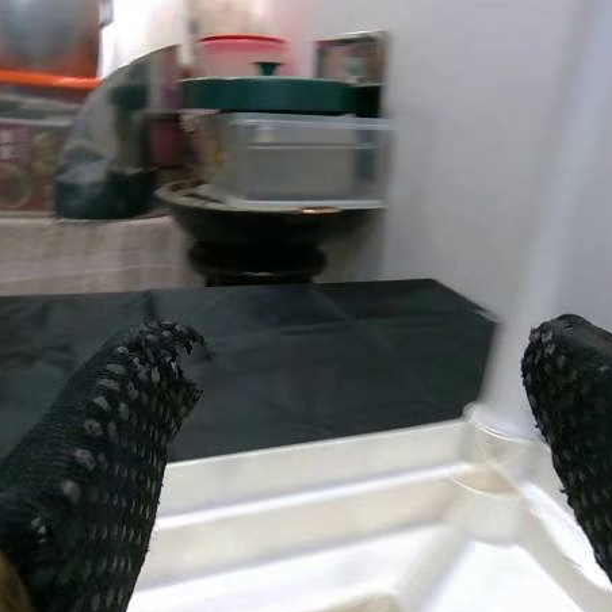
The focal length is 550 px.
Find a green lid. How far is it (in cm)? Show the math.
Pixel: (225, 94)
Opposite edges: (181, 91), (353, 97)
Size in pixels = sqrt((353 - 181)^2 + (97 - 91)^2) = 172 px
Physical size ≈ 30.2 cm
Depth = focal length * physical size / size in pixels = 550 * 30.2 / 172 = 96.6 cm
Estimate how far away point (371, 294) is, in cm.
81.1
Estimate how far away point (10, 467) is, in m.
0.063
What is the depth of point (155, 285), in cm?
128.4
